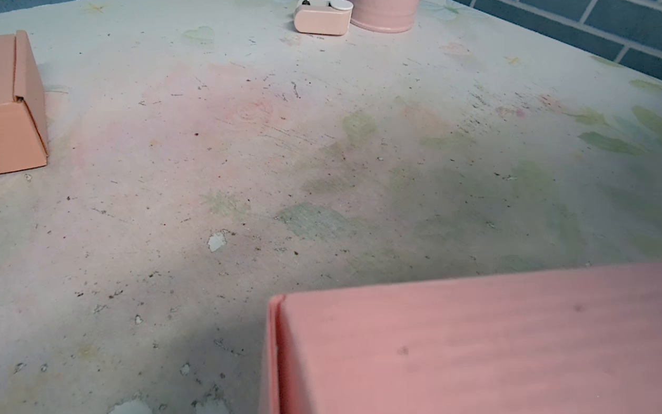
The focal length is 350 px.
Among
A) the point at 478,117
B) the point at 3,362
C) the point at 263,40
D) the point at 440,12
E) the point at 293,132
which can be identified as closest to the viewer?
the point at 3,362

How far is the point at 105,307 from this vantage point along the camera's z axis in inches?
6.48

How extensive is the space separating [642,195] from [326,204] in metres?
0.255

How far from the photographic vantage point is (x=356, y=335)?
70 mm

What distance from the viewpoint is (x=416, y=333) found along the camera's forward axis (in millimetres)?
74

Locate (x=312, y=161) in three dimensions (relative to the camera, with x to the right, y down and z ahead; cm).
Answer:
(-1.7, -3.1, 27.7)

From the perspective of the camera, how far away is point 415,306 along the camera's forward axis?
79 millimetres

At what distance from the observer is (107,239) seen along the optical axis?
19.2 cm

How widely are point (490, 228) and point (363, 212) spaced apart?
8.7 cm

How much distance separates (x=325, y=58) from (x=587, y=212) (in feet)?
0.892

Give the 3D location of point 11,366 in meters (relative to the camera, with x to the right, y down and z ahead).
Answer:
(-0.146, 0.068, 0.136)

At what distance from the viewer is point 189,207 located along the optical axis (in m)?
0.222

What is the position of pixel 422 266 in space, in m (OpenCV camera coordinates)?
(0.054, 0.036, 0.225)

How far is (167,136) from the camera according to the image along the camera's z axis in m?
0.268

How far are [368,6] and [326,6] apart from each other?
0.052 metres

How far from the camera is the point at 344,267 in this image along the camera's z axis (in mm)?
213

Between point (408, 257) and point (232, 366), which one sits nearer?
point (232, 366)

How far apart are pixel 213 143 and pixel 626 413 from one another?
0.857ft

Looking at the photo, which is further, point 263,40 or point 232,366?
point 263,40

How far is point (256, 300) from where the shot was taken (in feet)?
0.606

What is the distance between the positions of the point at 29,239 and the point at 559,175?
0.383 meters

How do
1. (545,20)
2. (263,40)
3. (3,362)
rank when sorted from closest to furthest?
1. (3,362)
2. (263,40)
3. (545,20)

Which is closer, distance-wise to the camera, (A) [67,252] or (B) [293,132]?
(A) [67,252]
